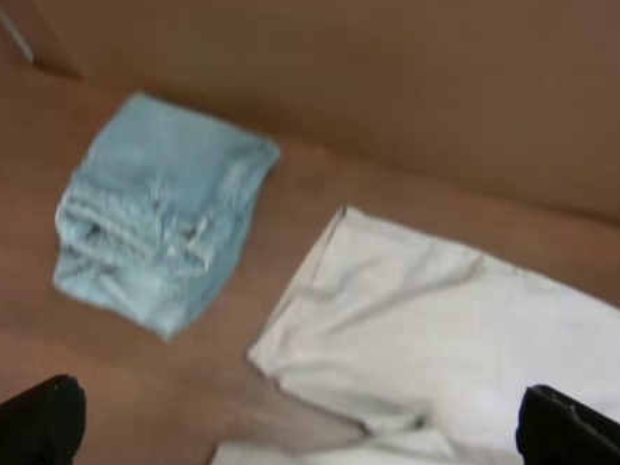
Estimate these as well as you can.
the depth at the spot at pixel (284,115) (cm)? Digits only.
63.1
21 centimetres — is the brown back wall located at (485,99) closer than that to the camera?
Nope.
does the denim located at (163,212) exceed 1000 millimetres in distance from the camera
Nope.
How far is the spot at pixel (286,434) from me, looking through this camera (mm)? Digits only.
508
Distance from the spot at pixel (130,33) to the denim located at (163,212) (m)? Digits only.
0.224
